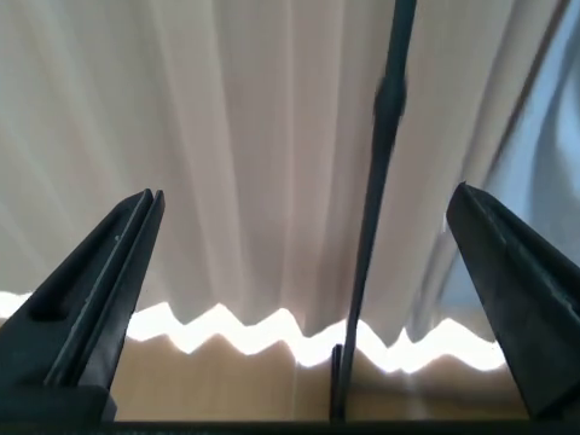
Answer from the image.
What is the distance between the camera and pixel (322, 299)?
[a] 0.27 metres
[b] 0.89 metres
[c] 0.14 metres
[d] 0.49 metres
Answer:
b
What is the distance between the camera and pixel (177, 402)?
[a] 0.19 metres
[b] 2.03 metres
[c] 0.42 metres
[d] 0.93 metres
Answer:
d
What is the distance between the camera and pixel (220, 75)?
[a] 0.36 metres
[b] 0.54 metres
[c] 0.82 metres
Answer:
b
What is the distance between the camera and pixel (228, 42)?
[a] 0.25 metres
[b] 0.36 metres
[c] 0.51 metres
[d] 0.72 metres
Answer:
c
What is the distance between the camera and pixel (196, 361)?
[a] 1.77 metres
[b] 0.56 metres
[c] 0.31 metres
[d] 0.99 metres
Answer:
d
